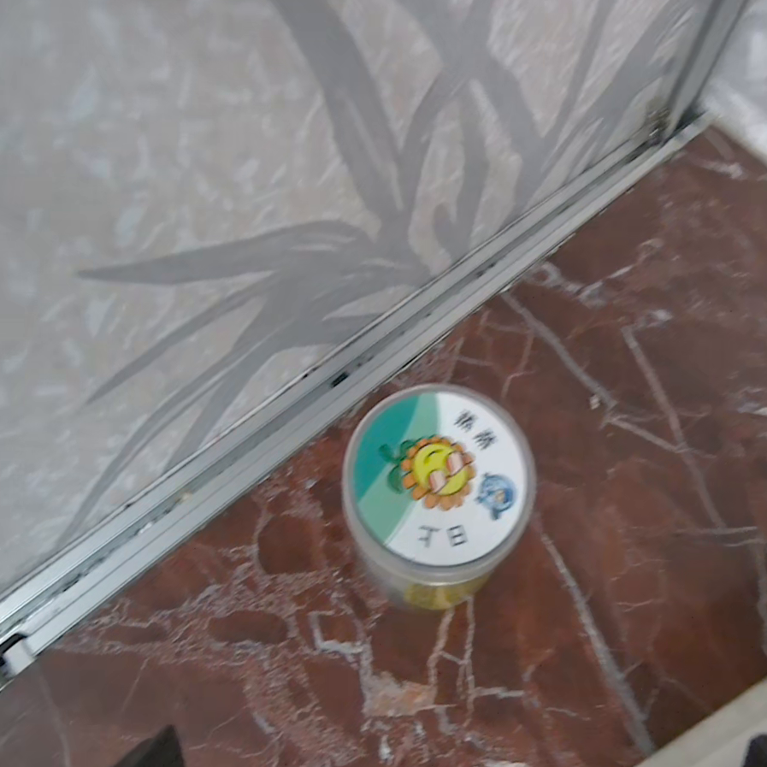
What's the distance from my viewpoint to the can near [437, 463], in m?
0.247 m.
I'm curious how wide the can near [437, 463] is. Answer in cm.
8.8 cm.
